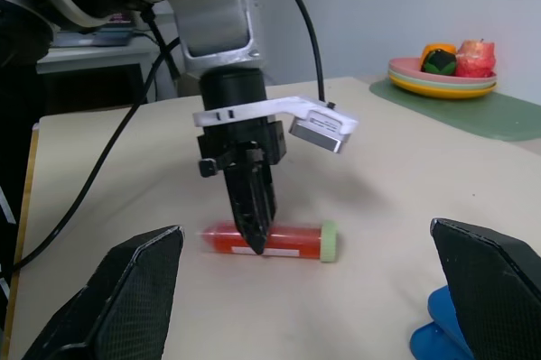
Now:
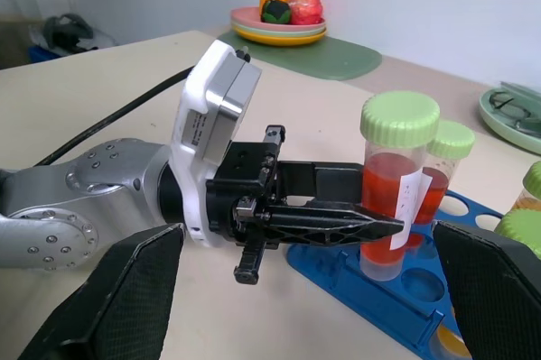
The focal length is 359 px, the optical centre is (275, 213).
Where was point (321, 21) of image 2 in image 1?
[492, 75]
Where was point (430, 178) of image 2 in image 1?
out of view
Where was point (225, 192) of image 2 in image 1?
moved
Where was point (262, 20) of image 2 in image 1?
[422, 70]
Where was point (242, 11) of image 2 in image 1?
[402, 60]
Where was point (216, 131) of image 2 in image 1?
moved
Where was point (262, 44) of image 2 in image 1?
[418, 95]
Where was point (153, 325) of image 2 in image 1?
on the gripper
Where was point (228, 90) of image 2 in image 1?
moved
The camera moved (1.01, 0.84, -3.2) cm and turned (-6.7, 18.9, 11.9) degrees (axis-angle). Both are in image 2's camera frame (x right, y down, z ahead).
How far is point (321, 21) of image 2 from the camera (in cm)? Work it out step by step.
Match in image 1: (492, 75)
Lens distortion: small
With the camera's turn undone = (492, 75) rotated by (6.7, -18.9, -11.9) degrees = (327, 16)
Parallax in x = 327 − 321 = 6 px, too small to triangulate
Depth ≈ 72.2 cm
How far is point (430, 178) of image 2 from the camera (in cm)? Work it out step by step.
Match in image 1: out of view, so can't triangulate
Depth ≈ 24.0 cm
